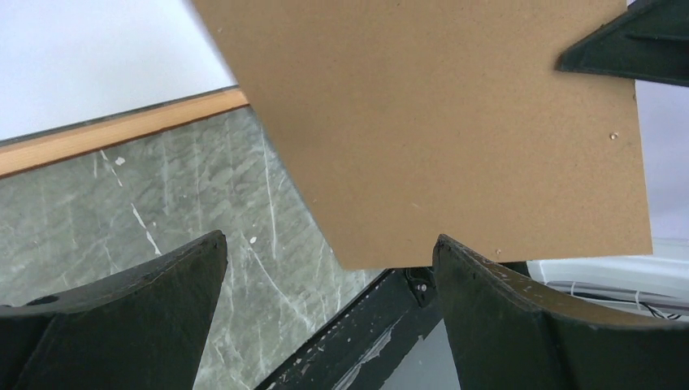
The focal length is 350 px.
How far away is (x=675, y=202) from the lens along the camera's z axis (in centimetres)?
57.3

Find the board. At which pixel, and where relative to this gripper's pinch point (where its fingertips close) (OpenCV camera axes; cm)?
[455, 122], offset (9.5, -7.7, 12.9)

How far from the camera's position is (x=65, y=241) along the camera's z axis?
27.1cm

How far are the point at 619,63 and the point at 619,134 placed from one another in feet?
0.16

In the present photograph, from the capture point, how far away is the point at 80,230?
0.912 feet

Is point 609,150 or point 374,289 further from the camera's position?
point 374,289

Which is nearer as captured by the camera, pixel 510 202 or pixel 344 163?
pixel 510 202

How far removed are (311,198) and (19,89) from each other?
0.27 meters

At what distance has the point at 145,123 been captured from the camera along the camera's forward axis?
0.30 meters

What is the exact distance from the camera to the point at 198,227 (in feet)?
1.10

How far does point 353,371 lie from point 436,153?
0.29m

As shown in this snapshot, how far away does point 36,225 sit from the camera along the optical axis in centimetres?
26.2

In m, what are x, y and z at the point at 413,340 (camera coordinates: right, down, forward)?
(0.102, 0.208, 0.510)

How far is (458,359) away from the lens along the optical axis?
0.377 ft

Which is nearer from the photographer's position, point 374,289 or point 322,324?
point 322,324

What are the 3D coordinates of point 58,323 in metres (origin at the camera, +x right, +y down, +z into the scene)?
(-0.050, 0.022, 0.061)

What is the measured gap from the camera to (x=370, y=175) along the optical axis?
34.6 cm

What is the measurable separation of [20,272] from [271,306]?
21.0cm
